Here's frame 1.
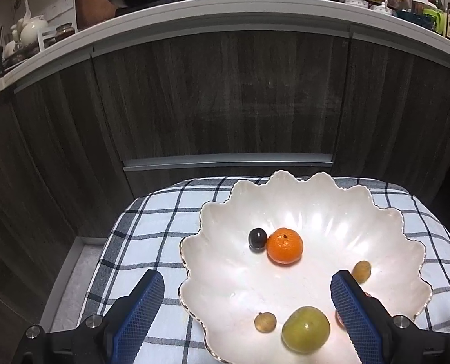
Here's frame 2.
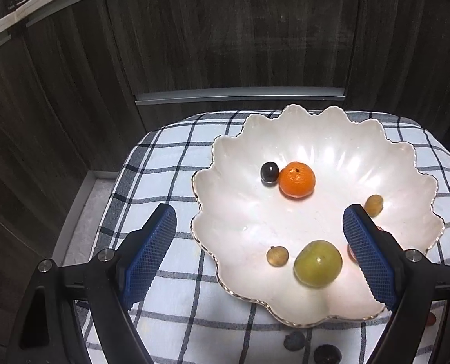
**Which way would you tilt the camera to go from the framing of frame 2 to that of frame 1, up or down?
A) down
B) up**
B

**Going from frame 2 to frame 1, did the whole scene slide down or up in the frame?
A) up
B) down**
B

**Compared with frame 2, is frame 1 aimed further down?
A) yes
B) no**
B

